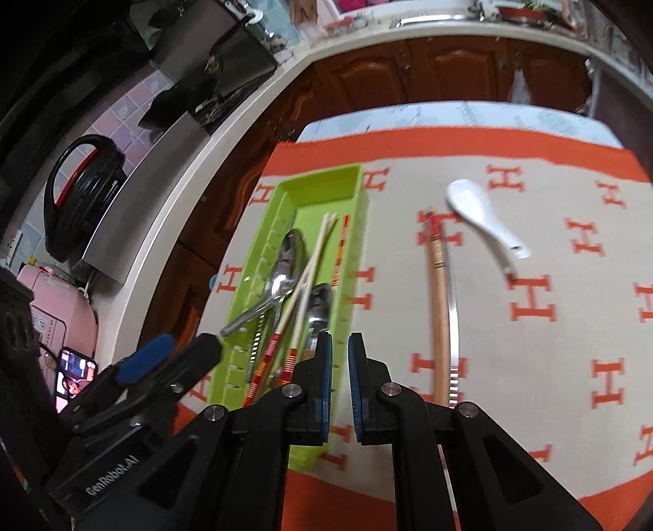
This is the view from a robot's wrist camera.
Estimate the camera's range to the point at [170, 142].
around 34.6 cm
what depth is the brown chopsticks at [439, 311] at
around 20.3 cm
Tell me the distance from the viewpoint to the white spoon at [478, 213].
around 22.4 cm
